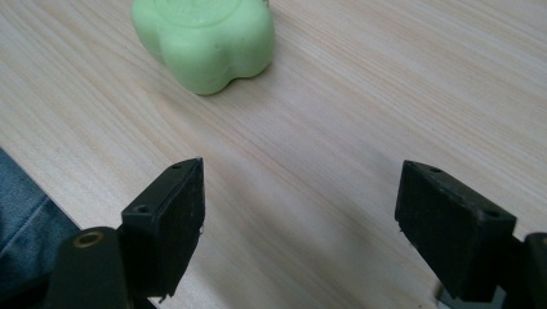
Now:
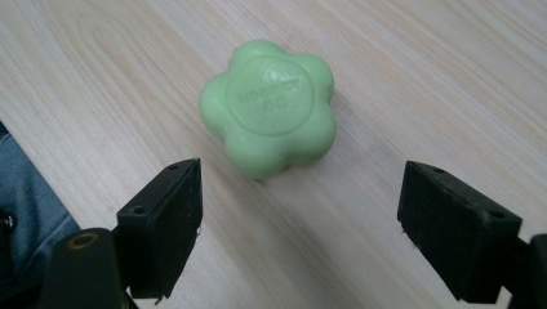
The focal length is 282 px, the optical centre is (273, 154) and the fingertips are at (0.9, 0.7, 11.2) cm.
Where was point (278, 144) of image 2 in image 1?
[210, 34]
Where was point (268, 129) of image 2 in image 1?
[199, 20]
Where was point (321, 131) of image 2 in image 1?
[254, 17]
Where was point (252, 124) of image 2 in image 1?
[182, 19]
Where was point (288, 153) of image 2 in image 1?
[223, 45]
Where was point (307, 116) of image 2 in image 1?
[237, 4]
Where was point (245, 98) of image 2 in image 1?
[173, 1]
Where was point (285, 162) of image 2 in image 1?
[226, 62]
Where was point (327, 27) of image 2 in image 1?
out of view
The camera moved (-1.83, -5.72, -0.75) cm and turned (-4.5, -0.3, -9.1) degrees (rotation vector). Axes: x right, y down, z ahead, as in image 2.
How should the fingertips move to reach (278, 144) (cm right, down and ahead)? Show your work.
Same point in image 1: (210, 34)
Lens distortion: small
Corrected for the turn = (210, 34) rotated by (4.5, 0.3, 9.1) degrees = (231, -2)
Shift in y = -2 - 144 = -146 px
Pixels from centre = -2 - 154 = -156 px
Depth = (focal length * move down - pixels from centre * move ahead) / shift = (282 * (-5.72) - (-156) * (-0.75)) / (-146) = (-1613.04 - 117) / (-146) = -1730.04 / (-146) = 11.8 cm
Right of the camera = (x - centre x) * depth / focal length = (278 - 273) * 11.8 / 282 = 0.2 cm
Down from the camera = (y - centre y) * depth / focal length = (144 - 154) * 11.8 / 282 = -0.4 cm
From the fingertips = (right, down, depth) - fingertips = (0.2, -0.4, 11.8) - (0.9, 0.7, 11.2) = (-0.7, -1.1, 0.6) cm
If I closed now, would that point be between the fingertips? maybe
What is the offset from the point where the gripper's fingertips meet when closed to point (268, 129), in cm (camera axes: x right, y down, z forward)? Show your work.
Same point in image 1: (199, 20)
Lens distortion: small
Corrected for the turn = (199, 20) rotated by (4.5, 0.3, 9.1) degrees = (222, -19)
Shift in y = -19 - 129 = -148 px
Pixels from centre = -19 - 154 = -173 px
Depth = (focal length * move down - pixels from centre * move ahead) / shift = (282 * (-5.72) - (-173) * (-0.75)) / (-148) = (-1613.04 - 129.75) / (-148) = -1742.79 / (-148) = 11.8 cm
Right of the camera = (x - centre x) * depth / focal length = (268 - 273) * 11.8 / 282 = -0.2 cm
Down from the camera = (y - centre y) * depth / focal length = (129 - 154) * 11.8 / 282 = -1.0 cm
From the fingertips = (right, down, depth) - fingertips = (-0.2, -1.0, 11.8) - (0.9, 0.7, 11.2) = (-1.1, -1.7, 0.6) cm
If I closed now, would that point be between the fingertips? maybe
